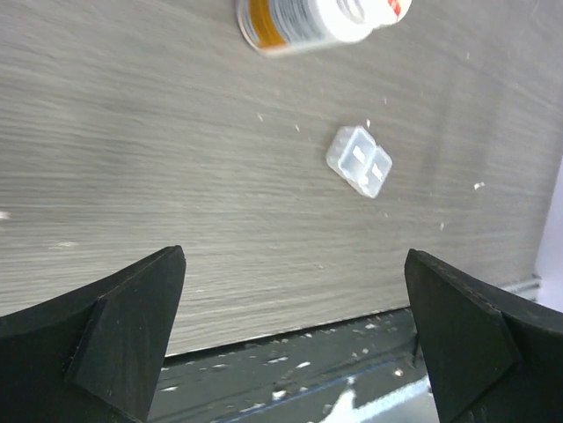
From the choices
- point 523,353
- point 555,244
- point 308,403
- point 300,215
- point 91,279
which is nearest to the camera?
point 523,353

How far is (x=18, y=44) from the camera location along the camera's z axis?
0.611 ft

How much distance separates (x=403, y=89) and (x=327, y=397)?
0.314m

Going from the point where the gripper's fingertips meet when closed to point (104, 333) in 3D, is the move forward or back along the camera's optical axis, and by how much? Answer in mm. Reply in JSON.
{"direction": "back", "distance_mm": 57}

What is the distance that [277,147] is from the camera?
11.23 inches

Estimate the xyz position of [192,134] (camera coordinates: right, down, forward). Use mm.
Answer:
(-57, -49, 245)

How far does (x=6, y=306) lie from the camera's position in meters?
0.206

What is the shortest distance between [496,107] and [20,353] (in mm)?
537

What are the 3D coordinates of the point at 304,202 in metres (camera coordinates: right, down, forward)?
(0.020, -0.008, 0.313)

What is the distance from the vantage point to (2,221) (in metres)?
0.197

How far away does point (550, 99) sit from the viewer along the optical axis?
563 millimetres

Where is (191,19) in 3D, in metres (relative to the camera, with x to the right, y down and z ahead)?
(-0.054, -0.115, 0.230)

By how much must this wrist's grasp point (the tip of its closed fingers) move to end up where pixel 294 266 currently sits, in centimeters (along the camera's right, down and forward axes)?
(0.7, 2.8, 17.2)

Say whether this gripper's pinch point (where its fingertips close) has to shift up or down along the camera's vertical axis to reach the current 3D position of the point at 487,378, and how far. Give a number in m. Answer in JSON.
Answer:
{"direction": "down", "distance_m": 0.019}

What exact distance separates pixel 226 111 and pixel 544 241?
0.693 meters

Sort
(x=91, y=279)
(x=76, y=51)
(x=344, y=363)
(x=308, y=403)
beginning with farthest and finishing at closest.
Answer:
(x=344, y=363) > (x=308, y=403) > (x=91, y=279) > (x=76, y=51)

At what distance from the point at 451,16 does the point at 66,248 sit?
401mm

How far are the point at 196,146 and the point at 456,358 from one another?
197 mm

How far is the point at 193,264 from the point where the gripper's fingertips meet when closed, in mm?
134

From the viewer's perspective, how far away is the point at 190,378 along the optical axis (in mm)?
282

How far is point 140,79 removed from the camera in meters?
0.221

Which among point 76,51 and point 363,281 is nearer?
point 76,51

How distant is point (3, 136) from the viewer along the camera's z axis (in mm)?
190

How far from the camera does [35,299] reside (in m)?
0.213

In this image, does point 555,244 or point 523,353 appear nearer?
point 523,353

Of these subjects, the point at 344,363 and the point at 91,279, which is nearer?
the point at 91,279

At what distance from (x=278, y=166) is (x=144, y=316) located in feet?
0.624
